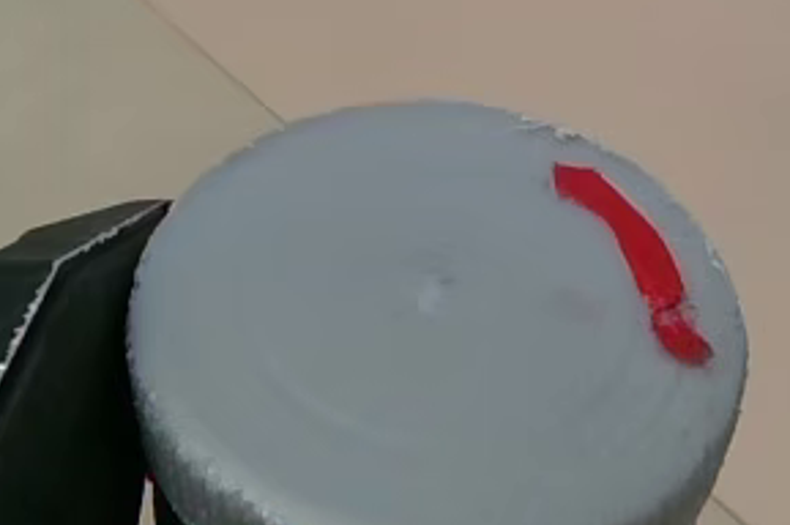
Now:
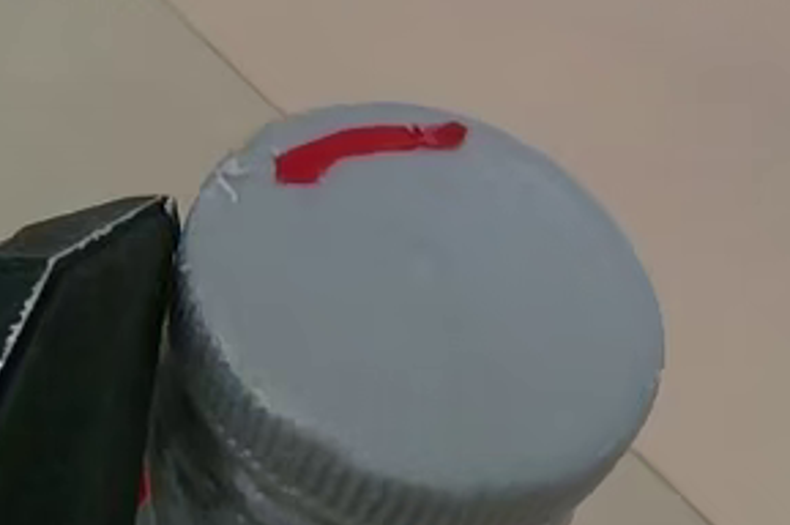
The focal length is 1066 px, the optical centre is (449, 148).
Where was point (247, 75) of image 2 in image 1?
hidden
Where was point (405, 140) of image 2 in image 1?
moved
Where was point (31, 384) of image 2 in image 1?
on the gripper
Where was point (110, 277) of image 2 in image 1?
on the gripper
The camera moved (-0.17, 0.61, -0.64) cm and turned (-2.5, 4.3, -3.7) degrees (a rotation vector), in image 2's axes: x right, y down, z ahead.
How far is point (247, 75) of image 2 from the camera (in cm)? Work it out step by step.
Match in image 1: hidden, so can't triangulate
Depth by eye ~ 41.7 cm
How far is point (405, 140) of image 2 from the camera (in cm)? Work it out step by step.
Match in image 1: it moved, so can't triangulate
Depth by eye ~ 10.7 cm
